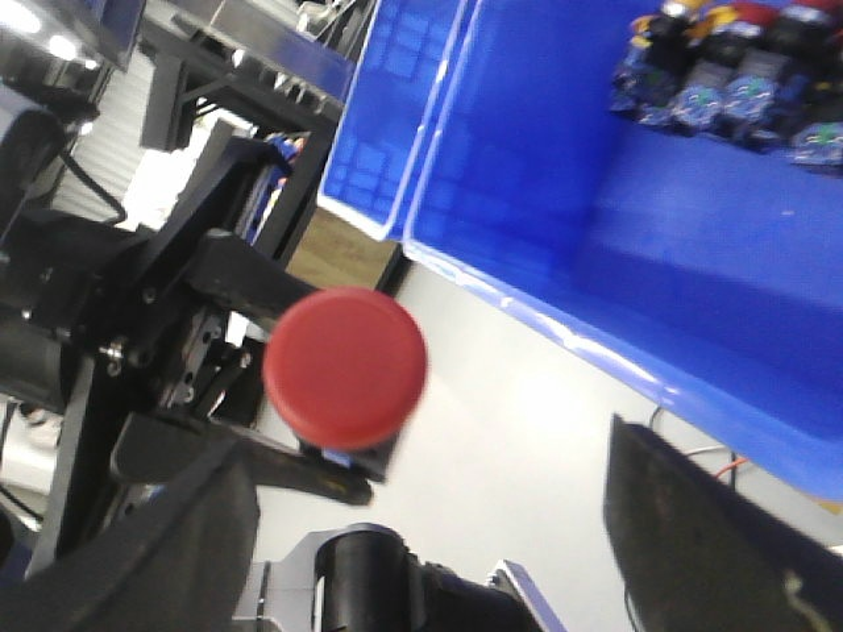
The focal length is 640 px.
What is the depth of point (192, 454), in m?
0.20
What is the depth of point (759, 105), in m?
0.37
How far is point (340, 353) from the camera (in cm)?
14.9
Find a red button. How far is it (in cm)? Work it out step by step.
Pixel: (347, 356)
Edge pixels: (264, 369), (426, 369)
Apparent span = 426 - 264 = 162 px
Real span: about 3.7 cm
Depth = focal length * real span / apparent span = 640 * 3.7 / 162 = 14.6 cm
